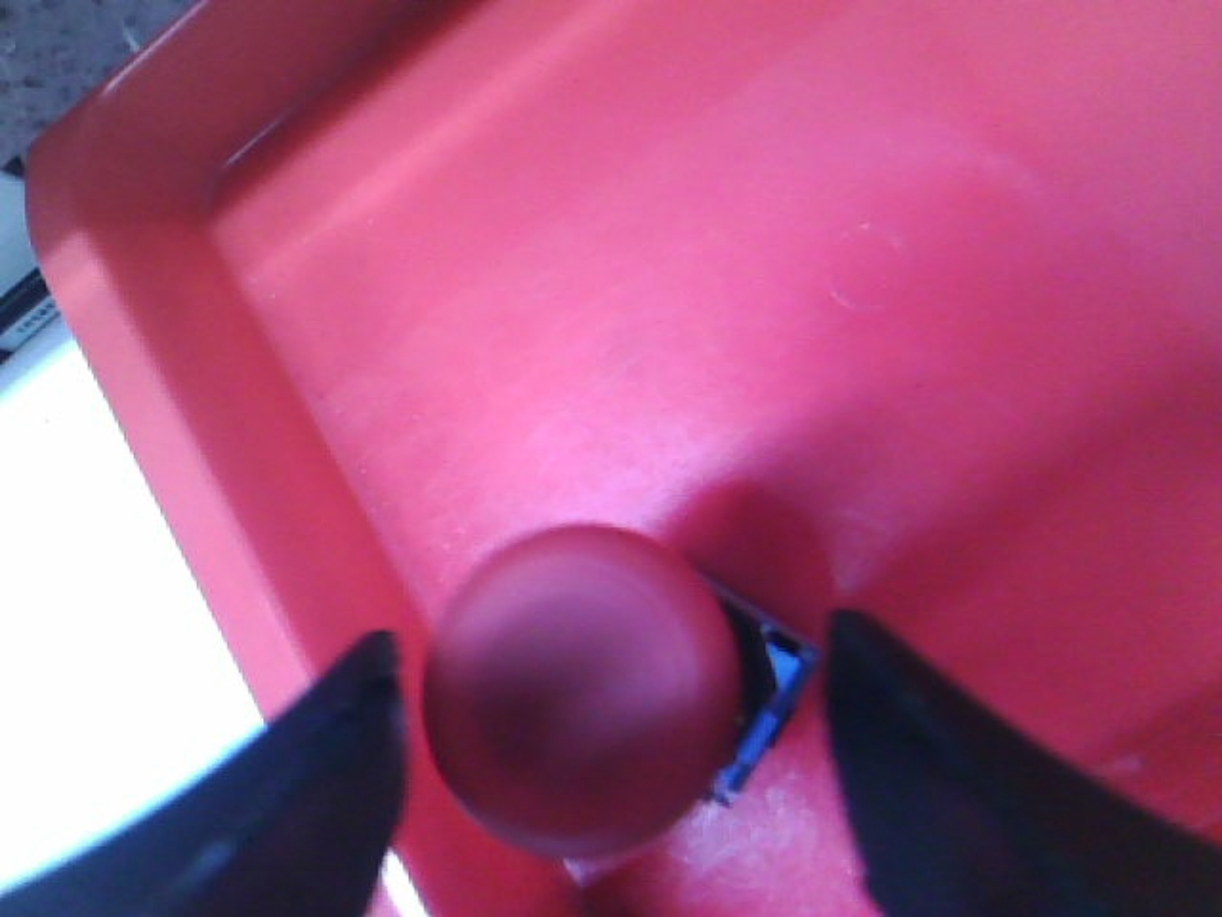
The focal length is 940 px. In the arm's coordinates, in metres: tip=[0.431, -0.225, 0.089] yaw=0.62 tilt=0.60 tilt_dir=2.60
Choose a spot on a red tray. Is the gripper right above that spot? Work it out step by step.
Red tray: at (829, 295)
Spot straight below the gripper: (629, 694)
Gap right in the picture ≈ 0.025 m
Gap up in the picture ≈ 0.069 m
Picture right, in the arm's axes = (cos(yaw), sin(yaw)) = (cos(0.62), sin(0.62)) = (0.814, 0.581)
Picture up, in the arm's axes = (-sin(yaw), cos(yaw)) = (-0.581, 0.814)
Move = gap right · picture right + gap up · picture up = 0.025 · (0.814, 0.581) + 0.069 · (-0.581, 0.814) = (-0.020, 0.071) m
New position = tip + move = (0.431, -0.225) + (-0.020, 0.071) = (0.411, -0.154) m
Length of the move = √((-0.020)² + 0.071²) = 0.074 m
Lined up (within 0.02 m)? 0.074 ≥ 0.02, so no
